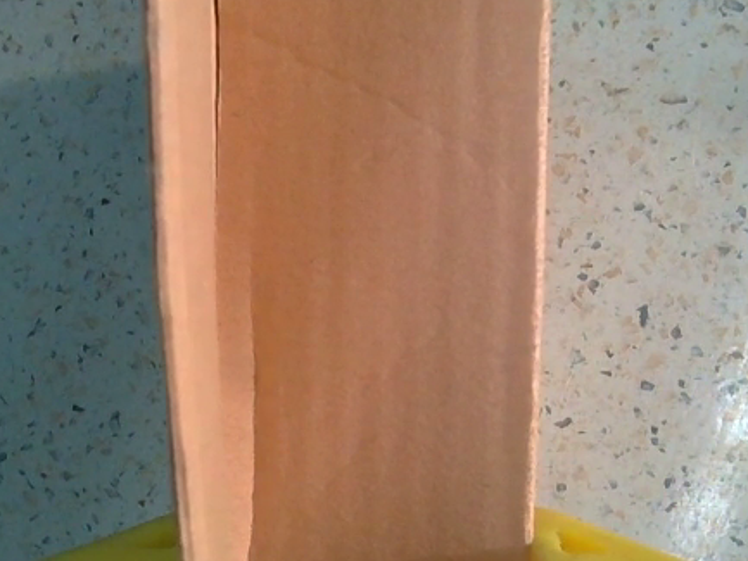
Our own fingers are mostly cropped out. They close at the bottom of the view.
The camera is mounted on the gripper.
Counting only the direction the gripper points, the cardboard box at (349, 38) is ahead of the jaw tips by 8 millimeters.
